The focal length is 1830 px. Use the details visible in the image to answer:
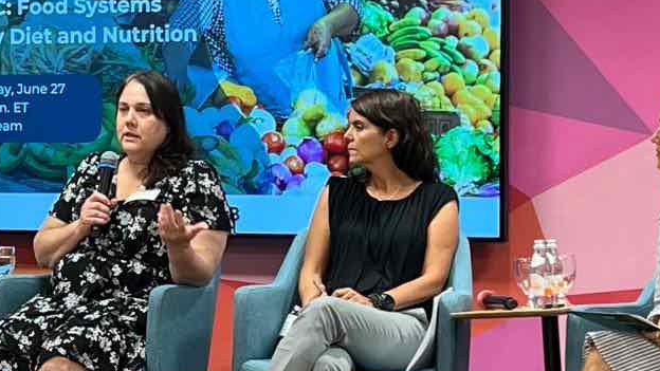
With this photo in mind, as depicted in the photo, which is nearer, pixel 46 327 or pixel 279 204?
pixel 46 327

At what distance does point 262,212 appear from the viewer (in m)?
6.16

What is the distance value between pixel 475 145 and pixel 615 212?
493 millimetres

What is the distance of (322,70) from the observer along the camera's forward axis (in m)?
6.10

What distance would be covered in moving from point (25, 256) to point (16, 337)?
138 cm

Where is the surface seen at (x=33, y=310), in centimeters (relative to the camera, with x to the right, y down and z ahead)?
(-85, 36, 525)

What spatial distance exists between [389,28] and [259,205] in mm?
736

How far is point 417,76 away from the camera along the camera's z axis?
6.00 m

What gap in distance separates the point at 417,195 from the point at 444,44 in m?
0.82

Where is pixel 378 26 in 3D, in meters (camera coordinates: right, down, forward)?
(0.16, -0.52, 6.05)

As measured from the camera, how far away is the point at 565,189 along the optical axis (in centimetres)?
601

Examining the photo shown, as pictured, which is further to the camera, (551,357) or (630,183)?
(630,183)

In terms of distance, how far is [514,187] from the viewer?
6.05 metres

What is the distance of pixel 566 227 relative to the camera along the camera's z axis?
6.00 m

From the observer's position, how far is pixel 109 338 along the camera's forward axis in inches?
200

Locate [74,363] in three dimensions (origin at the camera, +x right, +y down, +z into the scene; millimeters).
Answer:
(-701, 489, 5008)

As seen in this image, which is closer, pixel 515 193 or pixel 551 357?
pixel 551 357

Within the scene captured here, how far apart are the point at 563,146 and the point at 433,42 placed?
1.76 ft

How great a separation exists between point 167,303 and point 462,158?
4.28ft

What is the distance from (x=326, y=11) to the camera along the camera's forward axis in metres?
6.10

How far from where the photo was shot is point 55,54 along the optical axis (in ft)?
20.9
